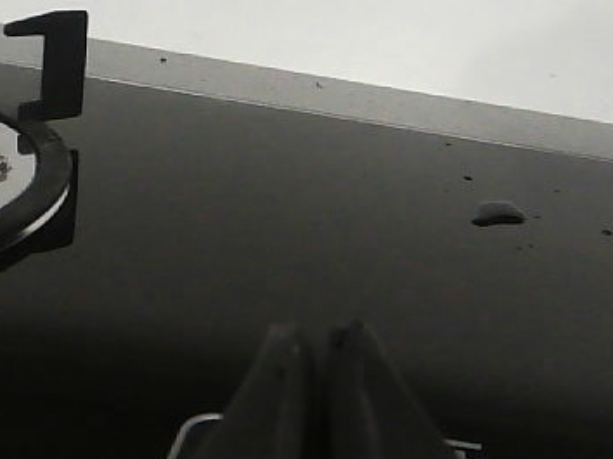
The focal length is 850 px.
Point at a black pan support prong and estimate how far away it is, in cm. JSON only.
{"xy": [63, 30], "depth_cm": 37.8}
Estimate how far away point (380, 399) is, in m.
0.09
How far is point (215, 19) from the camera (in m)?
0.56
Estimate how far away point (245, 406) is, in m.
0.09
